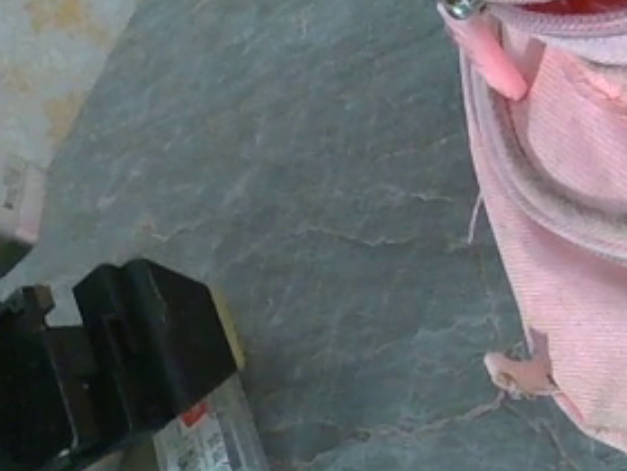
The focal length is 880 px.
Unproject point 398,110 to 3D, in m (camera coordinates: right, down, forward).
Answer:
(0.037, -0.053, 0.389)

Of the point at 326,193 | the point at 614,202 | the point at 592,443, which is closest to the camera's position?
the point at 614,202

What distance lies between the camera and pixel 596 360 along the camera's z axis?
0.16m

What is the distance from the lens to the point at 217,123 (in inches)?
19.48

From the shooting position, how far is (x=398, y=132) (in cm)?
38.1

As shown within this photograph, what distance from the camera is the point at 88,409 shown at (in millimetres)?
284

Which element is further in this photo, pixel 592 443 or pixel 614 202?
pixel 592 443

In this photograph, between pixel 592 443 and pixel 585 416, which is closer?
pixel 585 416

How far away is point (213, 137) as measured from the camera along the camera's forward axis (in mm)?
488

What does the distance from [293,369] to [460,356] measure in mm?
81

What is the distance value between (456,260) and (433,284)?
0.48 inches

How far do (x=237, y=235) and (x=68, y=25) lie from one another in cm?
36.6

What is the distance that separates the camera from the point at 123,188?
1.755 feet

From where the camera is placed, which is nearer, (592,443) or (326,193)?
(592,443)

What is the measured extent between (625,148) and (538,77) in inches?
1.22

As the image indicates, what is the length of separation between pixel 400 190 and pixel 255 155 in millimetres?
112

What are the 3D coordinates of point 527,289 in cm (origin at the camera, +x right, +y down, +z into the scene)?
(4.5, 1.1, 18.2)

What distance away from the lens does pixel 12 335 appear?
29.3 cm

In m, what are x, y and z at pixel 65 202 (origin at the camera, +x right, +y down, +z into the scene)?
(-0.164, -0.021, 0.583)

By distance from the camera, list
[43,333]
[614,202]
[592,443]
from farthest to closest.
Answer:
[43,333]
[592,443]
[614,202]

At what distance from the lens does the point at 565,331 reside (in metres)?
0.17

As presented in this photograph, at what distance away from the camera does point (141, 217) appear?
19.75 inches

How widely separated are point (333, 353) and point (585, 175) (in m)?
0.19
